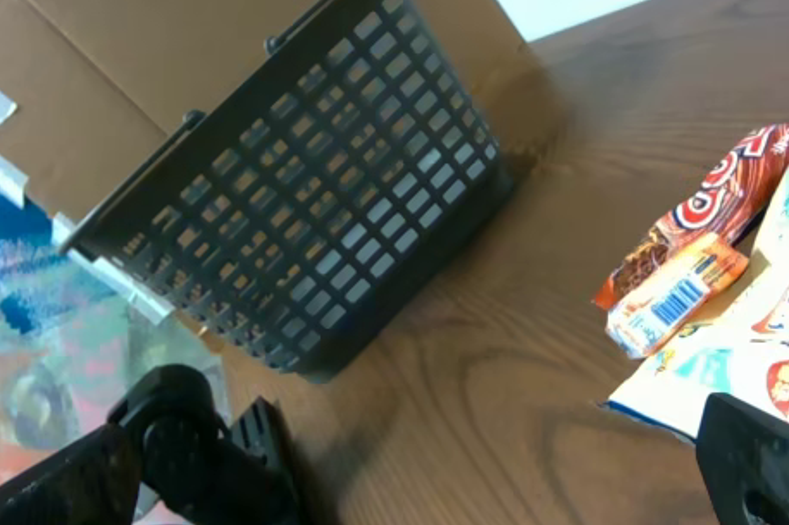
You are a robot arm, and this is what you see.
The distance separating the red snack packet at <731, 200> from the fingertips is 32.3 centimeters.
